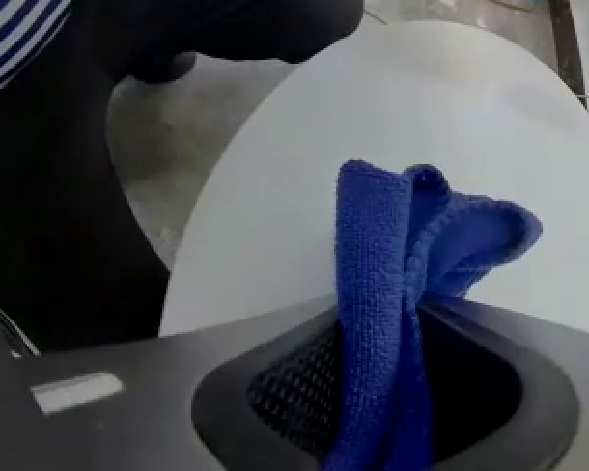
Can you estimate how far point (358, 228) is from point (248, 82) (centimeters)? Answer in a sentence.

The direct distance between point (248, 82) and point (358, 228) works out to 57 centimeters.

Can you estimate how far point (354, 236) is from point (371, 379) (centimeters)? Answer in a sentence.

The direct distance between point (371, 379) and point (354, 236) works out to 5 centimeters.

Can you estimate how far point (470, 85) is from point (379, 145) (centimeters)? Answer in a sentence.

The direct distance between point (379, 145) and point (470, 85) works out to 8 centimeters.

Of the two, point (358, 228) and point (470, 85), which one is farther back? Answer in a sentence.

For point (358, 228) versus point (470, 85), the deeper object is point (470, 85).

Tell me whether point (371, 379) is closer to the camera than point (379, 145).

yes

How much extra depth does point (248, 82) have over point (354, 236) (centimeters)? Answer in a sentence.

Measured from the camera, point (248, 82) sits behind point (354, 236) by 47 centimeters.

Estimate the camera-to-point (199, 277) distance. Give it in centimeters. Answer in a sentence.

The camera sees point (199, 277) at a depth of 15 centimeters.

